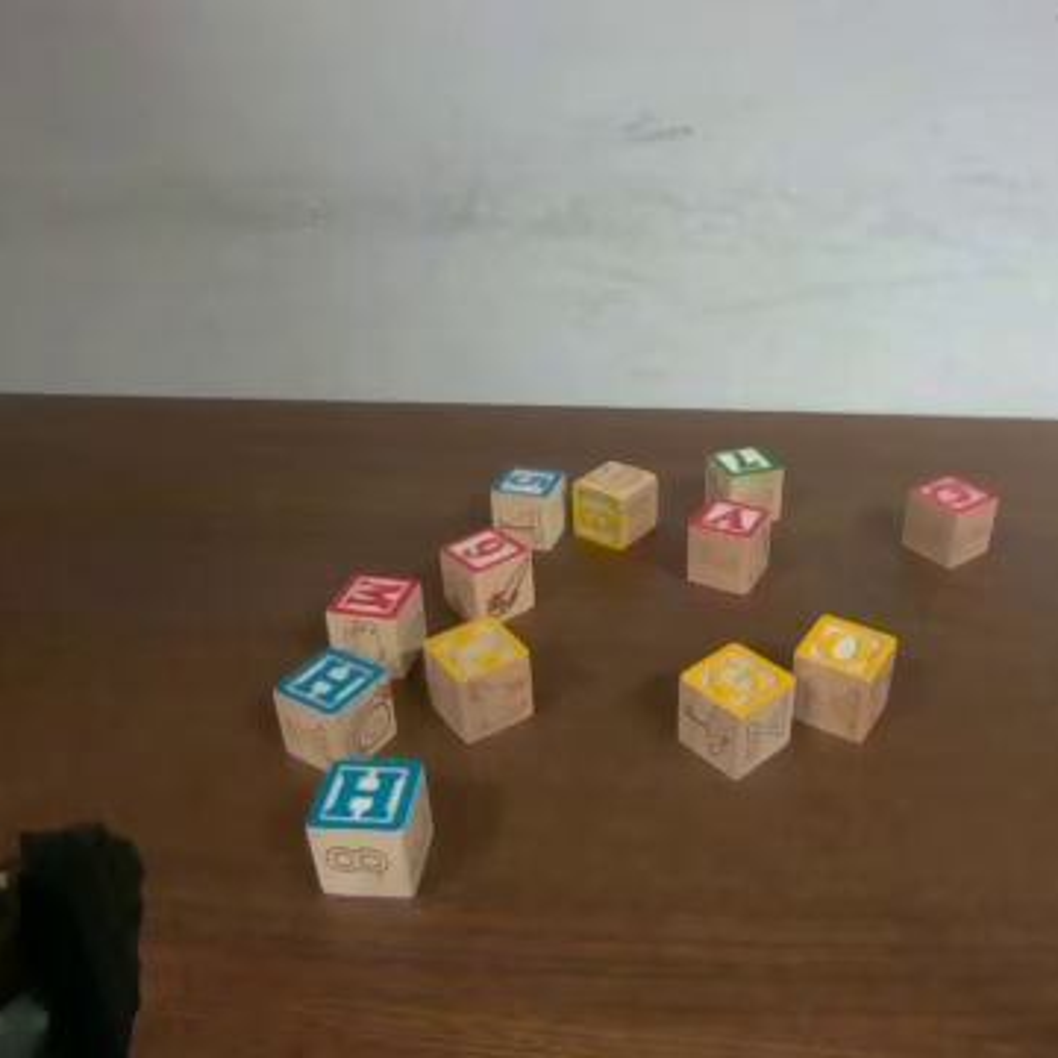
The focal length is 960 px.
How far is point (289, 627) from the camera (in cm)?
42.6
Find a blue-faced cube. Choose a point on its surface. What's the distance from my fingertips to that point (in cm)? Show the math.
Where the fingertips would meet: pixel (600, 868), depth ≈ 9.5 cm
Blue-faced cube: pixel (336, 715), depth ≈ 33.3 cm
Forward = object depth - fingertip depth = 33.3 - 9.5 = 23.8 cm
Right of the fingertips ≈ -9.5 cm
Down from the fingertips ≈ 3.1 cm
Straight-line distance = √(forward² + right² + down²) = √(23.8² + (-9.5)² + 3.1²) = 25.8 cm
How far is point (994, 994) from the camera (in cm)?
26.7
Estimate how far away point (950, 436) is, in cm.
59.1
